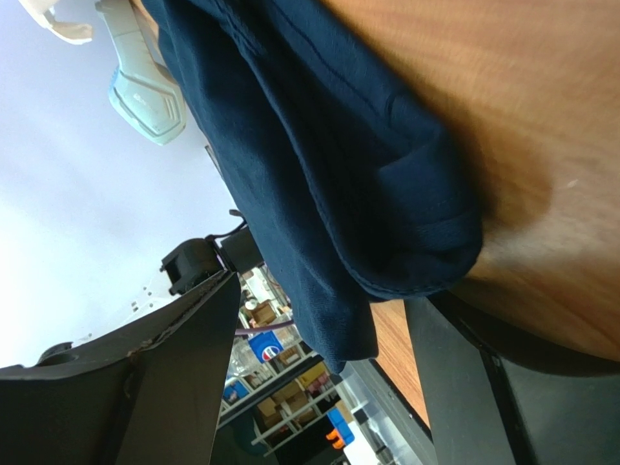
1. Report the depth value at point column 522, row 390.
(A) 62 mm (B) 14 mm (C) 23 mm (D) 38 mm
(A) 62 mm
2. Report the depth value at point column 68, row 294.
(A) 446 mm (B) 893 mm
(B) 893 mm
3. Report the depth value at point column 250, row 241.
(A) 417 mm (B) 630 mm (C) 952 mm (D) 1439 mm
(B) 630 mm
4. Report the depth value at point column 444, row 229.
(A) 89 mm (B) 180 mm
(A) 89 mm
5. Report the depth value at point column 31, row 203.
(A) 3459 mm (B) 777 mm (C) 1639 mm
(B) 777 mm
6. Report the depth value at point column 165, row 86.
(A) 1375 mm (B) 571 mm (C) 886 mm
(B) 571 mm
